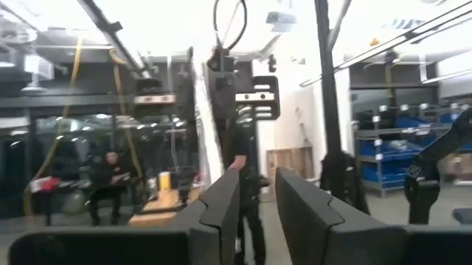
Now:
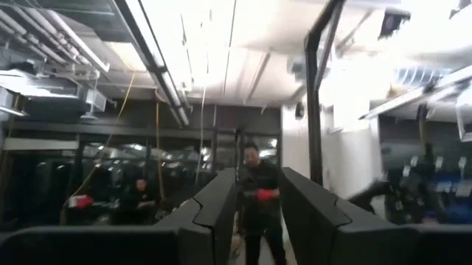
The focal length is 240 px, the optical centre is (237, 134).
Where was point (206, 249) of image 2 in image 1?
on the gripper
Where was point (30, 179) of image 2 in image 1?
out of view
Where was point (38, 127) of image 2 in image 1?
out of view
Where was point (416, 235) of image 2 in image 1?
on the gripper
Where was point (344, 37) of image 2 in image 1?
out of view
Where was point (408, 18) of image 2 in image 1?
out of view
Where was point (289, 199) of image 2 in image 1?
on the gripper
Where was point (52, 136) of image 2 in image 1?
out of view
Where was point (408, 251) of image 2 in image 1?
on the gripper
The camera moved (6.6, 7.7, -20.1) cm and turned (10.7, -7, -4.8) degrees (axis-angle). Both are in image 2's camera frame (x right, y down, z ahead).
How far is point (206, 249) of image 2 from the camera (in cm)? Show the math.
In image 1: it moves with the camera, so can't triangulate
Estimated depth: about 5.1 cm
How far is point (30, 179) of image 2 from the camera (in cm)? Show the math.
In image 1: out of view, so can't triangulate
Estimated depth: about 388.0 cm
